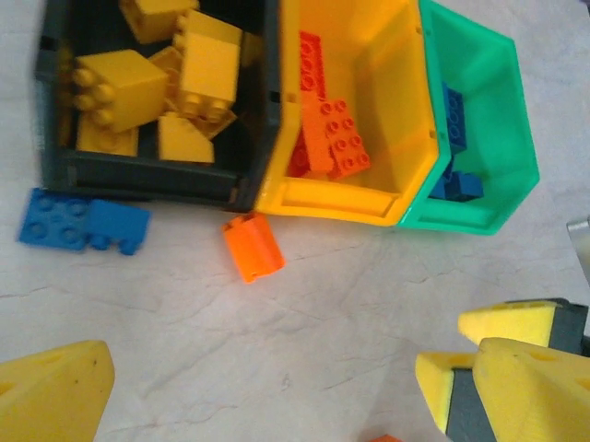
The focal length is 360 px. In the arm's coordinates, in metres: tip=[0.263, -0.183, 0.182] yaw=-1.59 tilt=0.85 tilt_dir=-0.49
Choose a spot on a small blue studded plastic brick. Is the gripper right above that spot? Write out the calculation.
Small blue studded plastic brick: at (53, 221)
Going straight down, the gripper lands at: (175, 339)
Offset right in the picture: about -0.074 m
Offset up in the picture: about 0.065 m
Picture right, in the arm's axes = (cos(yaw), sin(yaw)) = (cos(-1.59), sin(-1.59)) = (-0.019, -1.000)
Picture up, in the arm's axes = (-sin(yaw), cos(yaw)) = (1.000, -0.019)
Move = offset right * picture right + offset up * picture up = -0.074 * (-0.019, -1.000) + 0.065 * (1.000, -0.019) = (0.066, 0.073) m
Goal = tip + move = (0.263, -0.183) + (0.066, 0.073) = (0.329, -0.110) m
Length of the move = sqrt(0.066^2 + 0.073^2) = 0.098 m
Lined up (within 0.02 m)? 0.098 >= 0.02, so no
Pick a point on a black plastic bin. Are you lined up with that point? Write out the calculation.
Black plastic bin: at (70, 39)
Going straight down, the gripper lands at: (175, 339)
Offset right in the picture: about -0.076 m
Offset up in the picture: about 0.151 m
Picture right, in the arm's axes = (cos(yaw), sin(yaw)) = (cos(-1.59), sin(-1.59)) = (-0.019, -1.000)
Picture up, in the arm's axes = (-sin(yaw), cos(yaw)) = (1.000, -0.019)
Move = offset right * picture right + offset up * picture up = -0.076 * (-0.019, -1.000) + 0.151 * (1.000, -0.019) = (0.152, 0.073) m
Goal = tip + move = (0.263, -0.183) + (0.152, 0.073) = (0.415, -0.110) m
Length of the move = sqrt(0.152^2 + 0.073^2) = 0.169 m
Lined up (within 0.02 m)? 0.169 >= 0.02, so no
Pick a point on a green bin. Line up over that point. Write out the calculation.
Green bin: at (472, 59)
Going straight down, the gripper lands at: (175, 339)
Offset right in the picture: about 0.251 m
Offset up in the picture: about 0.258 m
Picture right, in the arm's axes = (cos(yaw), sin(yaw)) = (cos(-1.59), sin(-1.59)) = (-0.019, -1.000)
Picture up, in the arm's axes = (-sin(yaw), cos(yaw)) = (1.000, -0.019)
Move = offset right * picture right + offset up * picture up = 0.251 * (-0.019, -1.000) + 0.258 * (1.000, -0.019) = (0.253, -0.256) m
Goal = tip + move = (0.263, -0.183) + (0.253, -0.256) = (0.516, -0.439) m
Length of the move = sqrt(0.253^2 + (-0.256)^2) = 0.360 m
Lined up before moving (within 0.02 m)? 0.360 >= 0.02, so no
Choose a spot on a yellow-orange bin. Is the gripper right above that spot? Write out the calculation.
Yellow-orange bin: at (371, 37)
Going straight down, the gripper lands at: (175, 339)
Offset right in the picture: about 0.145 m
Offset up in the picture: about 0.260 m
Picture right, in the arm's axes = (cos(yaw), sin(yaw)) = (cos(-1.59), sin(-1.59)) = (-0.019, -1.000)
Picture up, in the arm's axes = (-sin(yaw), cos(yaw)) = (1.000, -0.019)
Move = offset right * picture right + offset up * picture up = 0.145 * (-0.019, -1.000) + 0.260 * (1.000, -0.019) = (0.257, -0.150) m
Goal = tip + move = (0.263, -0.183) + (0.257, -0.150) = (0.520, -0.333) m
Length of the move = sqrt(0.257^2 + (-0.150)^2) = 0.298 m
Lined up (within 0.02 m)? 0.298 >= 0.02, so no
